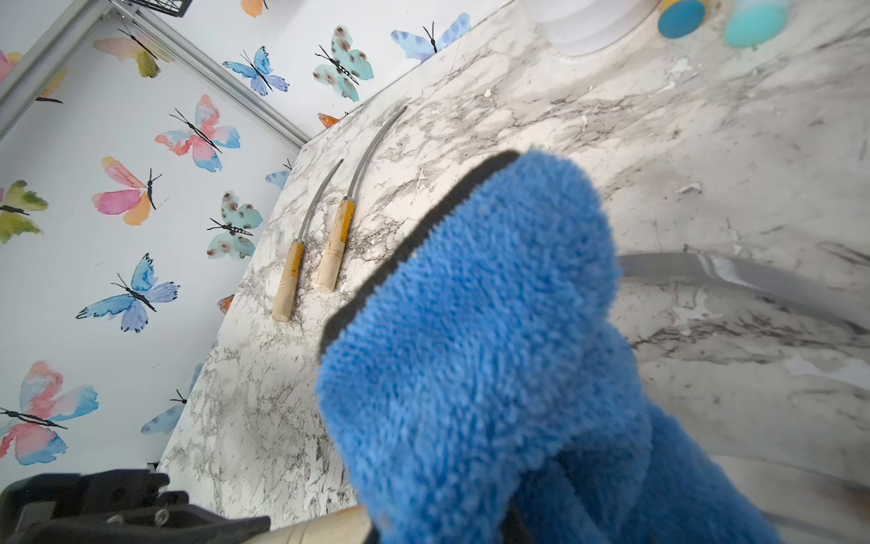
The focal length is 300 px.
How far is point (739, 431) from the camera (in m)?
0.126
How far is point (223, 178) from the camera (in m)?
0.694
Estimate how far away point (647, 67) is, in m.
0.220
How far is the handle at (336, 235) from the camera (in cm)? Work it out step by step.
True size ≈ 13.3 cm
Edge pixels: (322, 293), (347, 197)
Apparent size = √((347 - 322)² + (293 - 197)²) = 99 px
Depth = focal length · true size / apparent size = 300 · 13.3 / 99 = 40.3 cm
